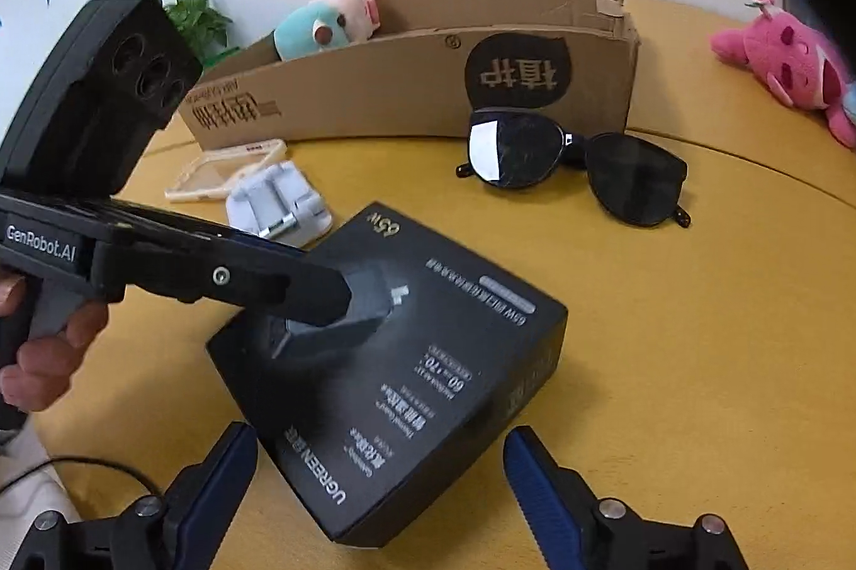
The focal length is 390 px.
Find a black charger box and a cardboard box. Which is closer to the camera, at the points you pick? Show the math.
Black charger box: at (371, 409), depth ≈ 10.7 cm
Cardboard box: at (552, 43), depth ≈ 15.1 cm
Depths: 10.7 < 15.1
Closer to the camera: black charger box
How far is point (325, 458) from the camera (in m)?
0.10
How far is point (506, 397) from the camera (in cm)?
10.9
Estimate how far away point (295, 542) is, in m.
0.13
